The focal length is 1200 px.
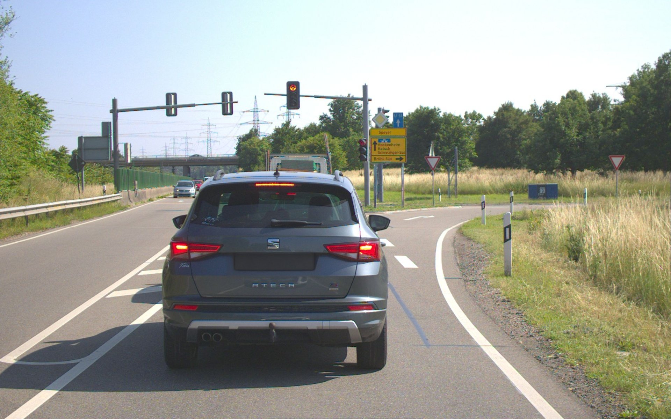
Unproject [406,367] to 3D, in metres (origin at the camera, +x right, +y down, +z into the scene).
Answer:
(0.62, 1.35, 10.02)

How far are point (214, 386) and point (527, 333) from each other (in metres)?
4.71

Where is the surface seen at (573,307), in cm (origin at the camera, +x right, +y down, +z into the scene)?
(287, 121, 1431)

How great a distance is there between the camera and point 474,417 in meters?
7.97

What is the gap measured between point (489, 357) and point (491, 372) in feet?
3.46

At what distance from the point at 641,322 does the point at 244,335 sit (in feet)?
20.7

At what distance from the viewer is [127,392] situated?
28.5 feet

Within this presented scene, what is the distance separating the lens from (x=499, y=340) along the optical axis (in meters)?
11.8

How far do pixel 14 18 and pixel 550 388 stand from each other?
37.9m

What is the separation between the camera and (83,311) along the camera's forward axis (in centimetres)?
1389

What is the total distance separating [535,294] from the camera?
1603 centimetres

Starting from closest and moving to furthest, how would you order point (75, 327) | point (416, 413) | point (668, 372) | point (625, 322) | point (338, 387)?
point (416, 413)
point (338, 387)
point (668, 372)
point (75, 327)
point (625, 322)

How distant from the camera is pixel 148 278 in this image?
60.5 ft

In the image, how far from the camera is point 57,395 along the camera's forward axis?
8.59 metres

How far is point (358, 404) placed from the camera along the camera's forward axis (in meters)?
8.27

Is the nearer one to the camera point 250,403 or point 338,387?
point 250,403

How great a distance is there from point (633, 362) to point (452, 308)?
445 cm

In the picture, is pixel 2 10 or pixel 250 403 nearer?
pixel 250 403

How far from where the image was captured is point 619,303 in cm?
1583

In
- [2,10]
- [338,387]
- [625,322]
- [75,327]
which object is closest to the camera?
[338,387]

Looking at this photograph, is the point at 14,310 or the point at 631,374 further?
the point at 14,310

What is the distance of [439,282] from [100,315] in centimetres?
655

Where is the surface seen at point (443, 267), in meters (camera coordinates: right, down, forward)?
(1.99, 1.11, 21.59)
